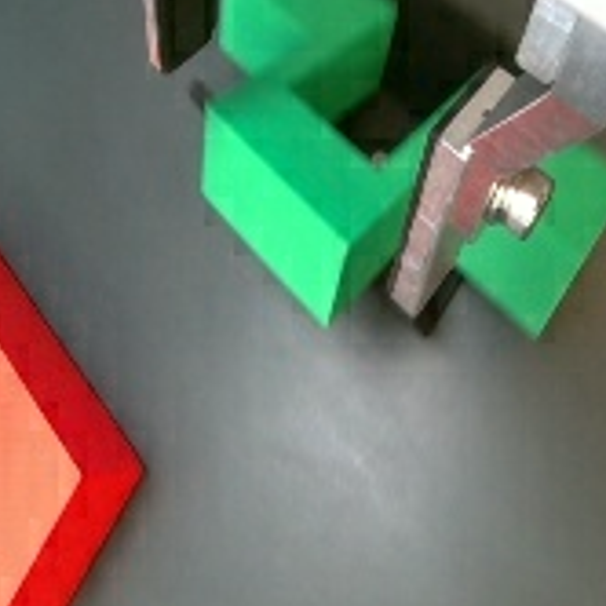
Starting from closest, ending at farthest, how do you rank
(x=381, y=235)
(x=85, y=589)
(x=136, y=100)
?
(x=381, y=235)
(x=85, y=589)
(x=136, y=100)

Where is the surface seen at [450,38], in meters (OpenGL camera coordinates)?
(0.059, 0.079, -0.229)

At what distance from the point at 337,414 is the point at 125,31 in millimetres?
202

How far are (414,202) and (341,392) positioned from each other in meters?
0.137

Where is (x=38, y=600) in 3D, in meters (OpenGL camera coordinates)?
(-0.118, -0.100, -0.249)

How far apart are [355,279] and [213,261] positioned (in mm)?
113

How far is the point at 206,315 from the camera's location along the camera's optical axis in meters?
0.280

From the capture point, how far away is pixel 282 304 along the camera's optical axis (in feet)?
0.886

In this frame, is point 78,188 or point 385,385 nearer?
point 385,385

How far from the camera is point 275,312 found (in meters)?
0.271

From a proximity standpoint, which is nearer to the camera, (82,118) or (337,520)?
(337,520)

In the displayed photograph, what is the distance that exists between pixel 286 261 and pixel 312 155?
0.027 meters

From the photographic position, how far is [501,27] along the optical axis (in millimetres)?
259

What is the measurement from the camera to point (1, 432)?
24.2cm

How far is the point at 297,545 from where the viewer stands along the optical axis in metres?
0.255

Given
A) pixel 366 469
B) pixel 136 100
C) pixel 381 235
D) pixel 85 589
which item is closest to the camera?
pixel 381 235

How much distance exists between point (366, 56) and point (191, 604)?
0.652 ft

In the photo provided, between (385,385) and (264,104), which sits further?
(385,385)

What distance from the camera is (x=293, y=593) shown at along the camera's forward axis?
253mm

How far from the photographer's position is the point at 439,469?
0.799 feet

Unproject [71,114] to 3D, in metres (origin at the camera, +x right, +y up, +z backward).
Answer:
(-0.135, 0.082, -0.319)

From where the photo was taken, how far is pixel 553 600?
22.7 cm

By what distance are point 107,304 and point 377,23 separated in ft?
0.564
